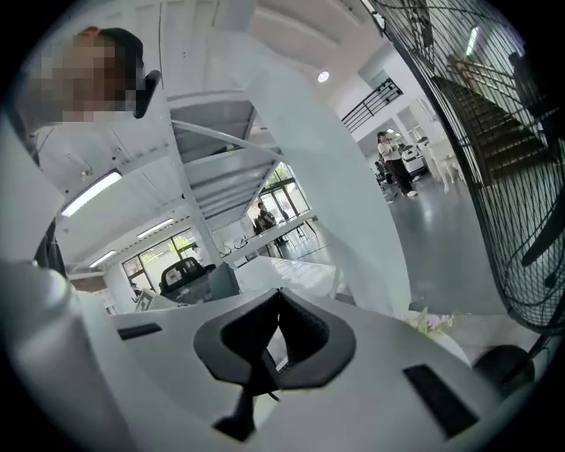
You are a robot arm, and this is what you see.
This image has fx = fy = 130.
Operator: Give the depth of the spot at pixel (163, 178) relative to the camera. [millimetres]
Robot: 2116 millimetres.
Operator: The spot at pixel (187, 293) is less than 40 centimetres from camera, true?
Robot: No.
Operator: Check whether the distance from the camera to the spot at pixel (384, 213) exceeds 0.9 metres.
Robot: No.
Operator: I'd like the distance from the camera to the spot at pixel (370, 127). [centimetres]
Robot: 382.6 centimetres.
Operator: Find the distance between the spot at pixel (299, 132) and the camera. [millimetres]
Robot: 463 millimetres.
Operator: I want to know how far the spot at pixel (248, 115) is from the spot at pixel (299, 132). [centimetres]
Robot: 67.4 centimetres.
